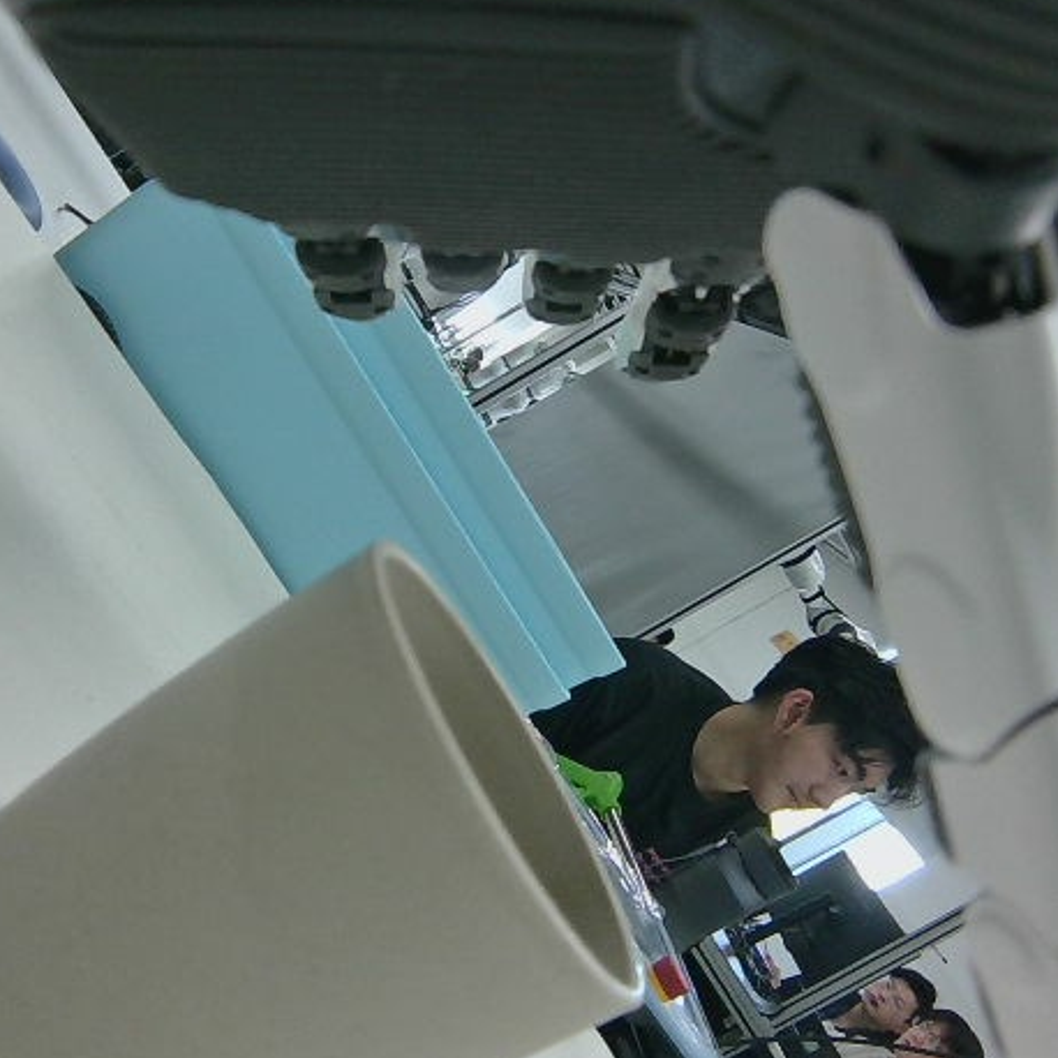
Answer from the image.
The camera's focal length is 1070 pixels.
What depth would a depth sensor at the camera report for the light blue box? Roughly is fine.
About 49 centimetres.
